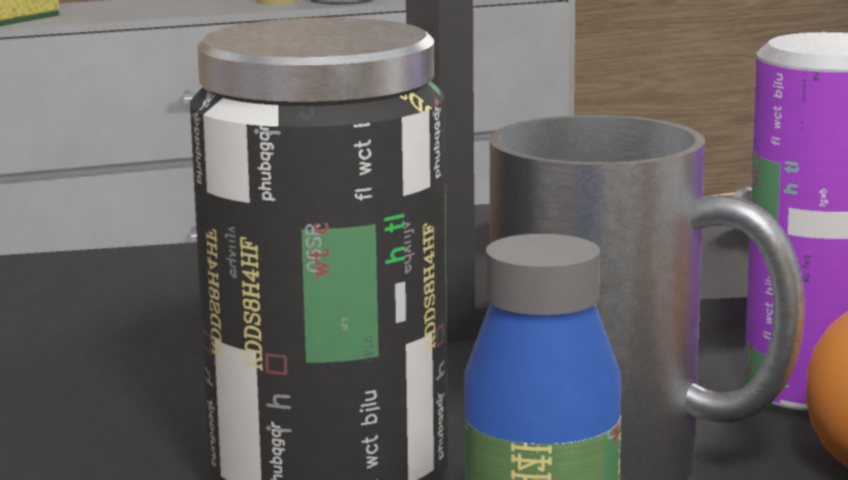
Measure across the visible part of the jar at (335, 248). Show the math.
Physical size ≈ 7.9 cm
Opposite edges: (197, 250), (445, 248)
Apparent size = √((445 − 197)² + (250 − 248)²) = 248 px
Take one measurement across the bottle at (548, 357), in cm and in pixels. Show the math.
Physical size ≈ 3.8 cm
Opposite edges: (470, 357), (614, 357)
Apparent size = 614 − 470 = 144 px
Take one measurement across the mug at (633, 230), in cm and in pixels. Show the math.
Physical size ≈ 11.9 cm
Opposite edges: (570, 116), (738, 420)
Apparent size = √((738 − 570)² + (420 − 116)²) = 347 px
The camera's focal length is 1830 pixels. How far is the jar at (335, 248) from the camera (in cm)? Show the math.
Depth = focal length × physical size ÷ apparent size = 1830 × 7.9 ÷ 248 = 58.3 cm
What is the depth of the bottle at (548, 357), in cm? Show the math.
Depth = focal length × physical size ÷ apparent size = 1830 × 3.8 ÷ 144 = 48.3 cm
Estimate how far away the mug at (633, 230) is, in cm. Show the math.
Depth = focal length × physical size ÷ apparent size = 1830 × 11.9 ÷ 347 = 62.8 cm
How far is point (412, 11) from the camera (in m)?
0.836
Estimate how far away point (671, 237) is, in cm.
58.4
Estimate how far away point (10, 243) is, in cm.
205.4
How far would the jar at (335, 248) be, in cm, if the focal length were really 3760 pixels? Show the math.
Depth = focal length × physical size ÷ apparent size = 3760 × 7.9 ÷ 248 = 119.8 cm
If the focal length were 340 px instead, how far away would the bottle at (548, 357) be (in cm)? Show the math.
Depth = focal length × physical size ÷ apparent size = 340 × 3.8 ÷ 144 = 9.0 cm
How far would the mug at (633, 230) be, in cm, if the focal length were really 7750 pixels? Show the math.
Depth = focal length × physical size ÷ apparent size = 7750 × 11.9 ÷ 347 = 265.8 cm
